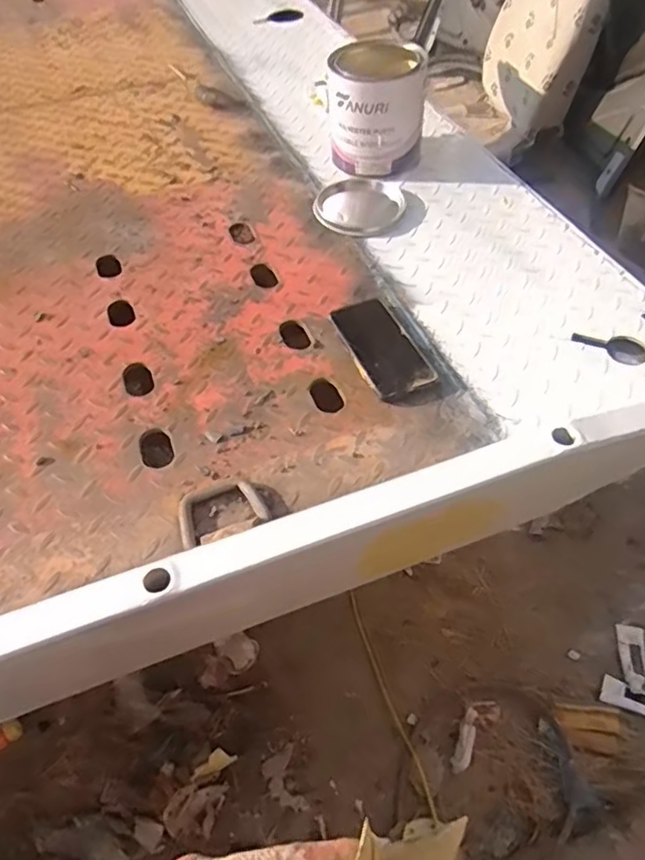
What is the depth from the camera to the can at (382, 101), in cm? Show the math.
Opposite edges: (377, 39), (377, 178)
True size parallel to the image plane ≈ 22.3 cm
Apparent size = 178 - 39 = 139 px
Focal length ≈ 590 px
Depth = focal length × true size / apparent size = 590 × 22.3 / 139 = 94.7 cm
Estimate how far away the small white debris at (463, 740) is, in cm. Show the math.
Opposite edges: (473, 707), (456, 774)
True size parallel to the image plane ≈ 14.8 cm
Apparent size = √((473 - 456)² + (774 - 707)²) = 69 px
Depth = focal length × true size / apparent size = 590 × 14.8 / 69 = 126.6 cm
